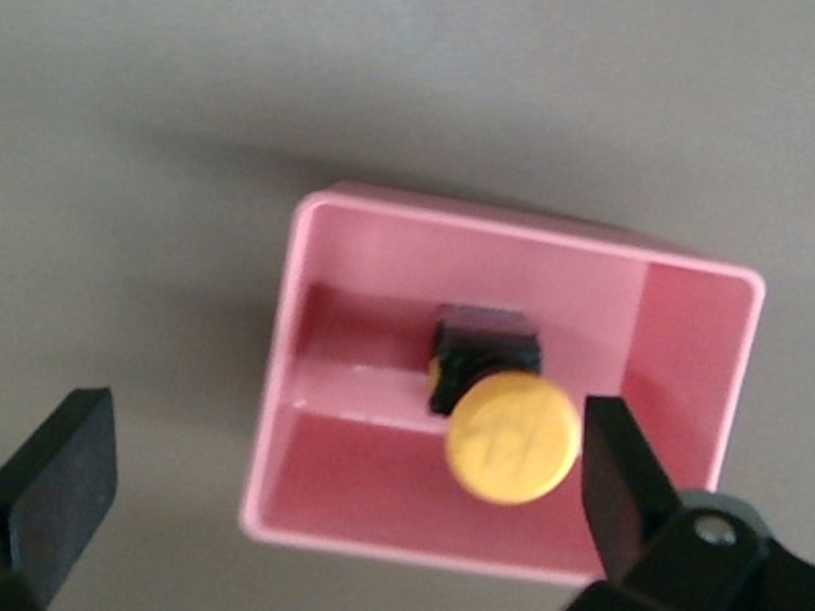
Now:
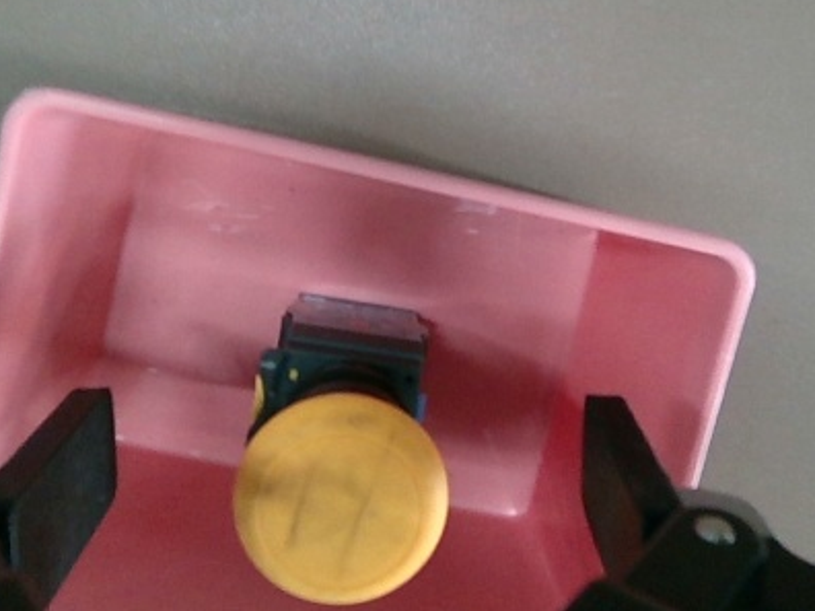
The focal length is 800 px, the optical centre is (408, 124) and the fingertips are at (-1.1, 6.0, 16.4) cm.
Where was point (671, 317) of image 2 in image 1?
[708, 317]
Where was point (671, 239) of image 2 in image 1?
[703, 266]
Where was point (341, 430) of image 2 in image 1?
[515, 395]
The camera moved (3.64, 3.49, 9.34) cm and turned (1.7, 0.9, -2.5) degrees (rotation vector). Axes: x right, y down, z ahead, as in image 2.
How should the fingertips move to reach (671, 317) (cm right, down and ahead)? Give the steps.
Same point in image 1: (708, 317)
Lens distortion: small
Without the rotation = (708, 317) rotated by (-1.7, -0.9, 2.5) degrees = (687, 354)
Disparity in y = 354 - 317 = 37 px
Pixels from centre = 354 - 124 = 230 px
Depth = (focal length * move down - pixels from centre * move ahead) / disparity = (800 * 3.49 - 230 * 9.34) / 37 = (2792 - 2148.2) / 37 = 643.8 / 37 = 17.4 cm
Right of the camera = (x - centre x) * depth / focal length = (671 - 408) * 17.4 / 800 = 5.7 cm
Down from the camera = (y - centre y) * depth / focal length = (317 - 124) * 17.4 / 800 = 4.2 cm
From the fingertips = (right, down, depth) - fingertips = (5.7, 4.2, 17.4) - (-1.1, 6.0, 16.4) = (6.8, -1.8, 1.0) cm
Between the fingers? no
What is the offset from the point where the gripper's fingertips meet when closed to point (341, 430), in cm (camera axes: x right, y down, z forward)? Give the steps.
Same point in image 1: (515, 395)
Lens distortion: small
Without the rotation = (515, 395) rotated by (-1.7, -0.9, 2.5) degrees = (491, 425)
Disparity in x = 491 - 341 = 150 px
Pixels from centre = 491 - 408 = 83 px
Depth = (focal length * move right - pixels from centre * move ahead) / disparity = (800 * 3.64 - 83 * 9.34) / 150 = (2912 - 775.22) / 150 = 2136.78 / 150 = 14.2 cm
Right of the camera = (x - centre x) * depth / focal length = (341 - 408) * 14.2 / 800 = -1.2 cm
Down from the camera = (y - centre y) * depth / focal length = (430 - 124) * 14.2 / 800 = 5.4 cm
From the fingertips = (right, down, depth) - fingertips = (-1.2, 5.4, 14.2) - (-1.1, 6.0, 16.4) = (-0.1, -0.6, -2.2) cm
Between the fingers? yes
